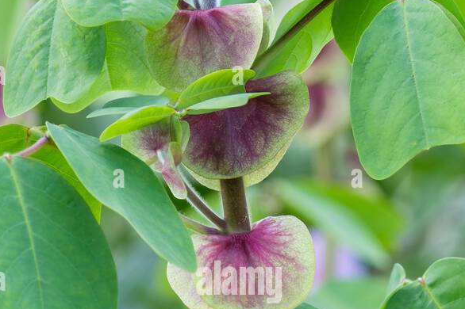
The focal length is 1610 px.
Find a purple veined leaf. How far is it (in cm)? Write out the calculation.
Location: (248, 271)
Opposite edges: (175, 291), (313, 251)
Span in the image = √((313 − 175)² + (291 − 251)²) = 144 px
True span ≈ 3.3 cm
Distance = focal length × true span / span in the image = 1610 × 3.3 / 144 = 36.9 cm
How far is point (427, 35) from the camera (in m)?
0.367
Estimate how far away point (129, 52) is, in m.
0.380
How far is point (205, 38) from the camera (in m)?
0.369
